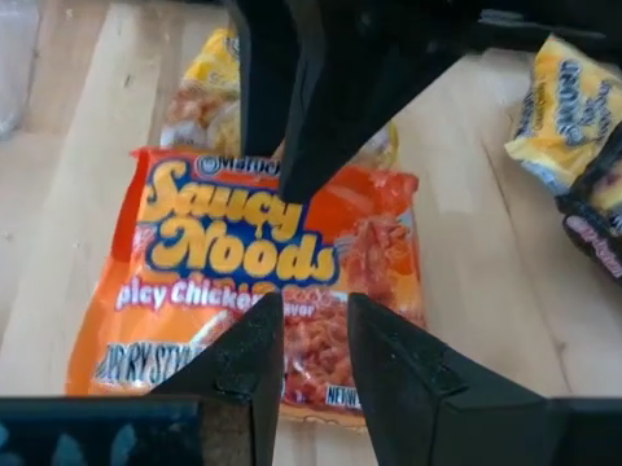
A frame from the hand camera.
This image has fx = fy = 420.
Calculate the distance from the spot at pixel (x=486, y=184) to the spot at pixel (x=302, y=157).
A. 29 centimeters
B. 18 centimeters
B
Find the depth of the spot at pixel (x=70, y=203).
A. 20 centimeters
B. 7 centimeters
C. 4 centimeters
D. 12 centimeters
A
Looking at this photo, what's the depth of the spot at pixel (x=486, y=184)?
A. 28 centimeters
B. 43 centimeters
A
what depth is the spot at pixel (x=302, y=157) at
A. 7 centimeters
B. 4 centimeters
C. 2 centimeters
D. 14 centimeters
D
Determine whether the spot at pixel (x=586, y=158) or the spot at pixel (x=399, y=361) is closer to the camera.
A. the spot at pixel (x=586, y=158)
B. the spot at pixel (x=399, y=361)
B
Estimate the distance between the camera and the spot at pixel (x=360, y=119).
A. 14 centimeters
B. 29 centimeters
A
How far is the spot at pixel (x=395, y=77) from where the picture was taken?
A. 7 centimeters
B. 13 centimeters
B
